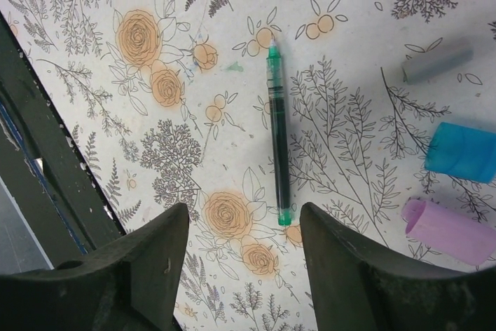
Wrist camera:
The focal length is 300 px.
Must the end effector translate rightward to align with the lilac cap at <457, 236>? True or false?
True.

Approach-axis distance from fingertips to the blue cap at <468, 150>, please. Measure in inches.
1.0 inches.

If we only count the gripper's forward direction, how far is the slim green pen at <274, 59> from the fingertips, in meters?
0.087 meters.

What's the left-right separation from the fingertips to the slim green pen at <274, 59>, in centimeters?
1.8 centimeters right.

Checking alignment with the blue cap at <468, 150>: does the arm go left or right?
Right.

